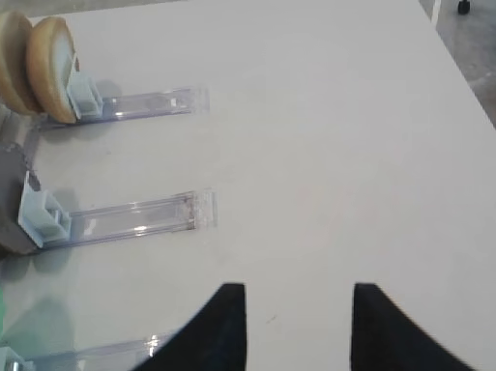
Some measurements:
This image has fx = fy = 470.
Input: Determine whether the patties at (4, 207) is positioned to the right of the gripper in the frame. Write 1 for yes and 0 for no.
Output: 0
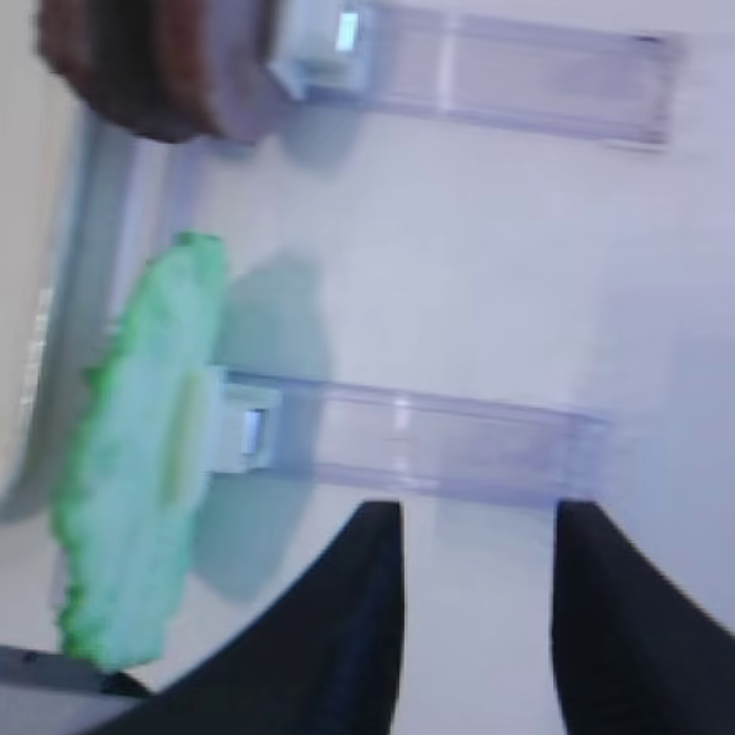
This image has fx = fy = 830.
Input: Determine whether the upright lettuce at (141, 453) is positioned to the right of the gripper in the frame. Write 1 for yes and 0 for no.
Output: 0
